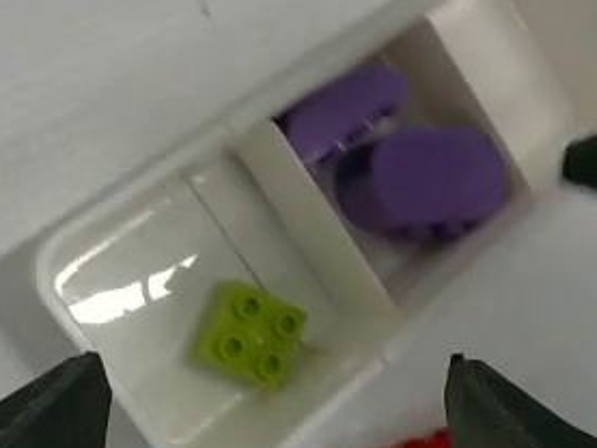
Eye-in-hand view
Input: Find the depth of the tray near (589,18).
Output: roughly 38 cm
Input: Find the depth of point (326,33).
Output: roughly 37 cm
Input: Find the depth of point (145,98).
Output: roughly 33 cm
Input: Find the depth of point (531,95).
Output: roughly 40 cm
